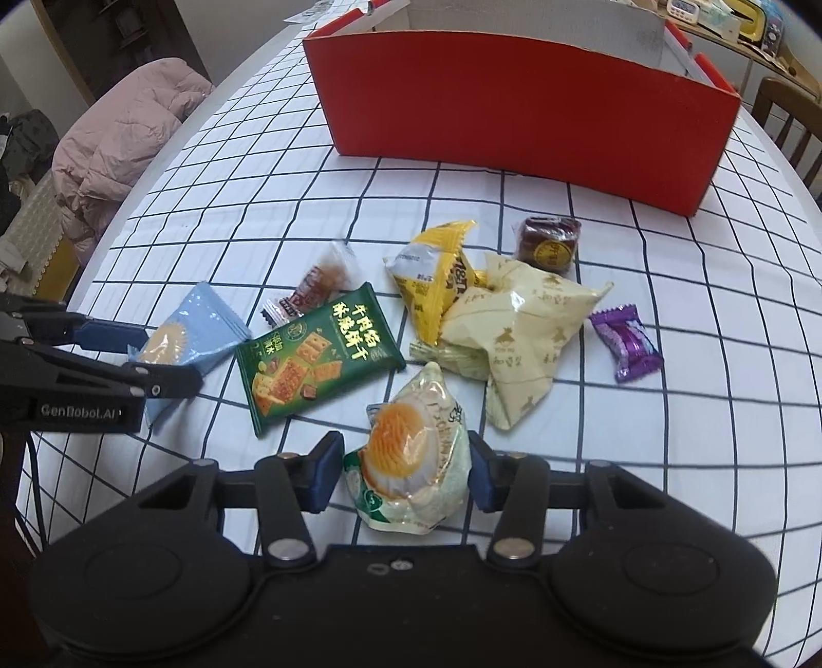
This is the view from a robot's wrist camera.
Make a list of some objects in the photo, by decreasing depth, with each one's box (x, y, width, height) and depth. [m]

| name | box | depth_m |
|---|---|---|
| clear wrapped brown candy | [261, 240, 97, 88] | 0.206 |
| green biscuit packet | [236, 283, 169, 154] | 0.190 |
| dark brown wrapped candy | [516, 216, 65, 58] | 0.180 |
| purple wrapped candy | [589, 304, 74, 79] | 0.178 |
| yellow snack packet | [385, 221, 95, 124] | 0.176 |
| red cardboard box | [304, 0, 436, 215] | 0.162 |
| beige snack packet | [441, 253, 172, 177] | 0.155 |

